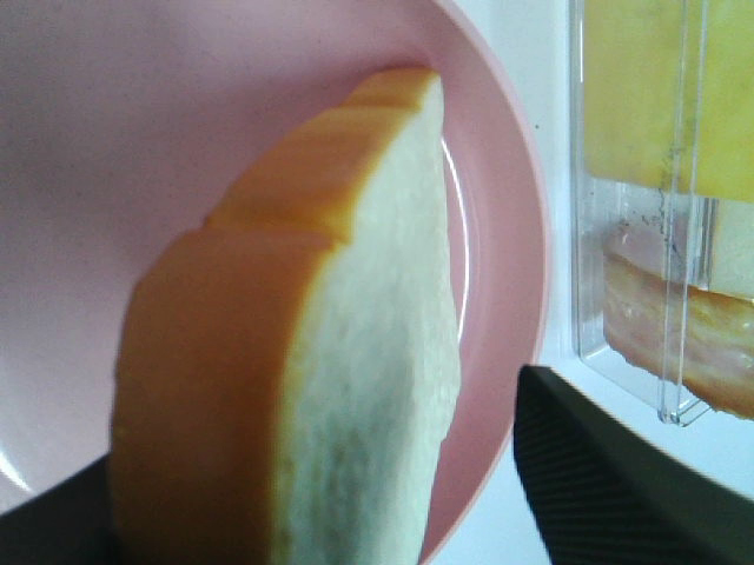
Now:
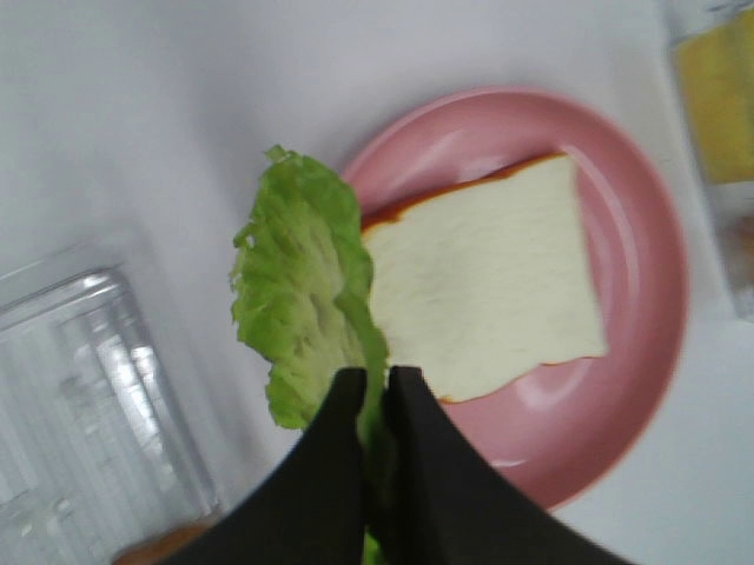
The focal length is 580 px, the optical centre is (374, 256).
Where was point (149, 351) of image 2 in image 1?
out of view
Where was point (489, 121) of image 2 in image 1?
out of view
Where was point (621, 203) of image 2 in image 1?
[472, 188]
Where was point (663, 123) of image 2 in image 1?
[552, 66]
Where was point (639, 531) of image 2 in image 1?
out of view
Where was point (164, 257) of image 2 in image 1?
out of view
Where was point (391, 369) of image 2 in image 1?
on the gripper
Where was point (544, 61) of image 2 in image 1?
out of view
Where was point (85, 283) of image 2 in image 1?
out of view
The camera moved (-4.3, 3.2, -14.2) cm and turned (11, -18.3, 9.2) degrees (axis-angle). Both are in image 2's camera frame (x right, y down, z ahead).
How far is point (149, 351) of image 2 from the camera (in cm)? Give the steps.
Match in image 1: out of view, so can't triangulate
Depth by eye ≈ 26.6 cm
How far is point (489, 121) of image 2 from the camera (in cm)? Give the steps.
Match in image 1: out of view, so can't triangulate
Depth by eye ≈ 29.0 cm
